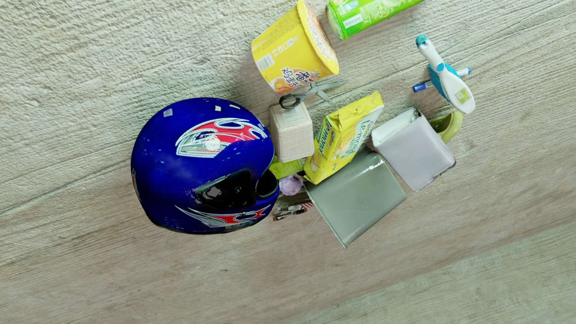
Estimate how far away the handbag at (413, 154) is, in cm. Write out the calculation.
Endpoints: (389, 120), (434, 179)
True size ≈ 19.9 cm
Size in the image = √((434 - 389)² + (179 - 120)²) = 74 px
Focal length ≈ 410 px
Distance = focal length × true size / size in the image = 410 × 19.9 / 74 = 110.3 cm
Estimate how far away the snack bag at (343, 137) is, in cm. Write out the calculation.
Endpoints: (375, 91), (311, 183)
True size ≈ 27.2 cm
Size in the image = √((375 - 311)² + (183 - 91)²) = 112 px
Distance = focal length × true size / size in the image = 410 × 27.2 / 112 = 99.6 cm
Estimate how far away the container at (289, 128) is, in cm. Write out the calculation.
Endpoints: (279, 104), (279, 161)
True size ≈ 12.9 cm
Size in the image = 161 - 104 = 57 px
Distance = focal length × true size / size in the image = 410 × 12.9 / 57 = 92.8 cm
